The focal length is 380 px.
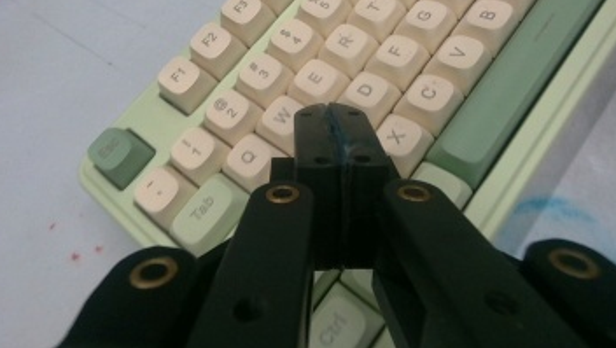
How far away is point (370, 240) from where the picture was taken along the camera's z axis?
0.095 m

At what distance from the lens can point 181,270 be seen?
2.51 inches

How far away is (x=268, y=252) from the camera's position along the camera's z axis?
0.213 feet

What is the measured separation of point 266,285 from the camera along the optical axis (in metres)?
0.058

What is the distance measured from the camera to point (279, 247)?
0.217ft

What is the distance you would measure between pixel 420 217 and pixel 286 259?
29mm

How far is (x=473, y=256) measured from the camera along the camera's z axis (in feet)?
0.210

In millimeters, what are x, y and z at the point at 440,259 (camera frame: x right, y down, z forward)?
(22, 14, 63)

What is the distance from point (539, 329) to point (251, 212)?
50 millimetres

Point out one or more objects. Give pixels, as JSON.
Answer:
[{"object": "keyboard", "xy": [356, 37]}]

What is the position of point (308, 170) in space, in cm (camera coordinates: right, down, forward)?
(0.0, -0.1, 8.9)

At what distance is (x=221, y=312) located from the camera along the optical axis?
0.176ft

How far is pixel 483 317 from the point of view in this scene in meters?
0.052

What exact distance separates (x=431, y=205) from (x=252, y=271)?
0.040m
